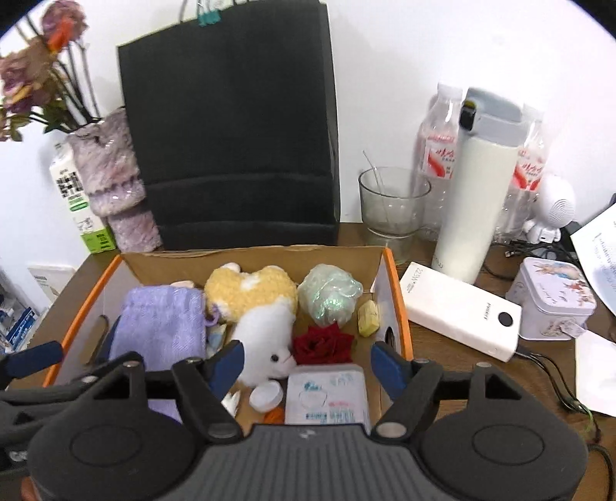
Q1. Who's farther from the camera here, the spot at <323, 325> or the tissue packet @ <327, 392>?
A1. The more distant is the spot at <323, 325>.

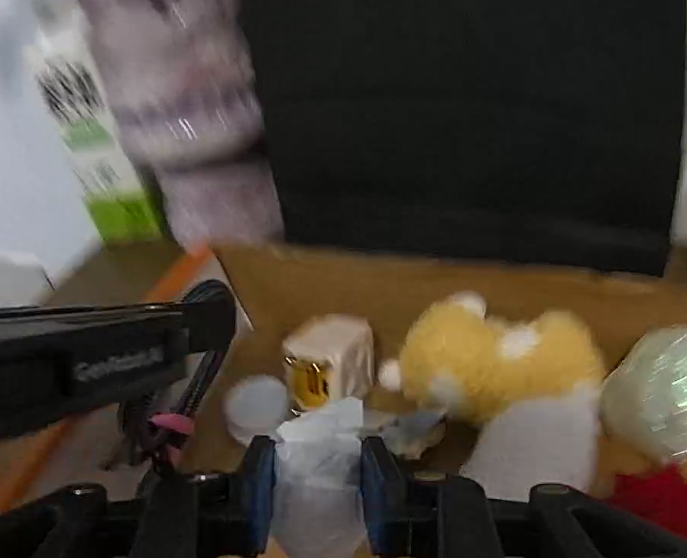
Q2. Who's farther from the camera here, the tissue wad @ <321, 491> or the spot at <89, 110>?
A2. The more distant is the spot at <89, 110>.

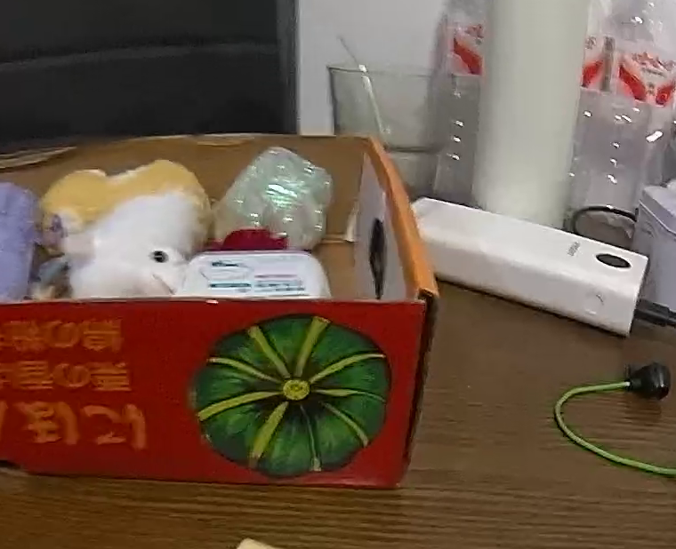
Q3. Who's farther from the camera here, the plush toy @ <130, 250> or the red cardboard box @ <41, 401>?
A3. The more distant is the plush toy.

